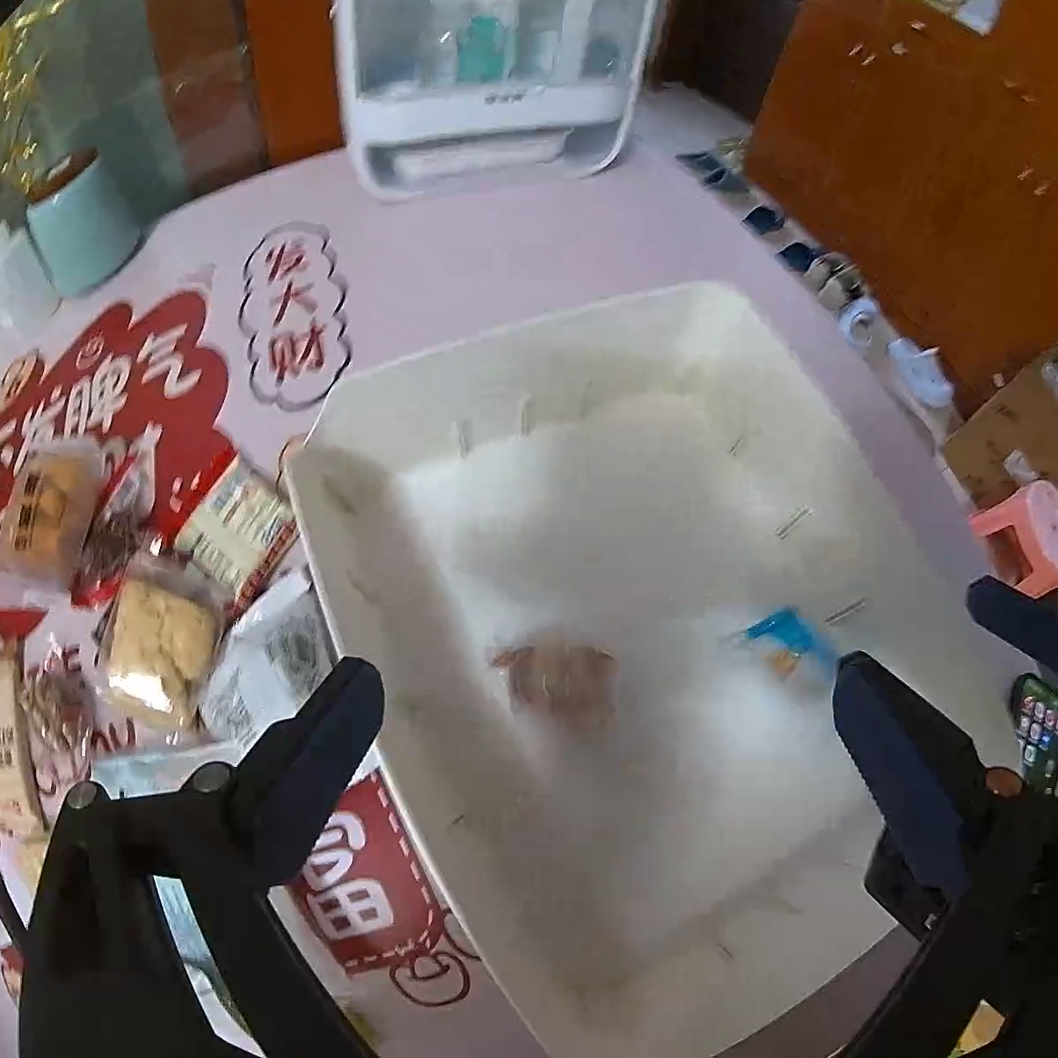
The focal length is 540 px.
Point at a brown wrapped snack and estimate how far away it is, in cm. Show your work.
Pixel: (558, 675)
Endpoints: (493, 661), (613, 696)
Size in the image = √((613 - 493)² + (696 - 661)²) = 125 px
Real size ≈ 6.1 cm
Distance from the camera = focal length × real size / size in the image = 540 × 6.1 / 125 = 26.4 cm
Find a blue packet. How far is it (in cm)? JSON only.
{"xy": [786, 639], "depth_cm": 27.9}
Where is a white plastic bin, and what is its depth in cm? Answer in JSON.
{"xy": [519, 338], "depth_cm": 24.4}
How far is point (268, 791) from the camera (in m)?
0.061
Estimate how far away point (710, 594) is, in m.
0.288
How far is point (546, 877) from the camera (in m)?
0.213
